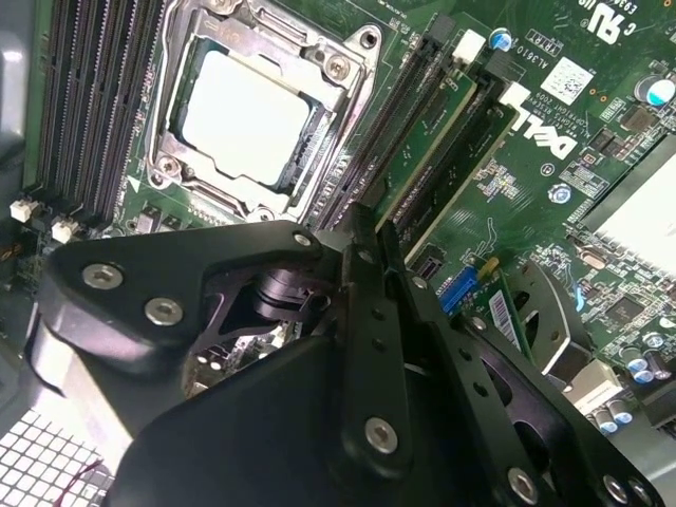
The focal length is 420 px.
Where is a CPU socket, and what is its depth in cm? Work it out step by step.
Location: (264, 95)
Endpoints: (161, 89), (350, 132)
Size in pixels = √((350 − 161)² + (132 − 89)²) = 194 px
Physical size ≈ 7.7 cm
Depth = focal length × physical size / size in pixels = 420 × 7.7 / 194 = 16.7 cm
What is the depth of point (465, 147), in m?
0.150
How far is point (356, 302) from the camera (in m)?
0.097
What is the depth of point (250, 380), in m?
0.073
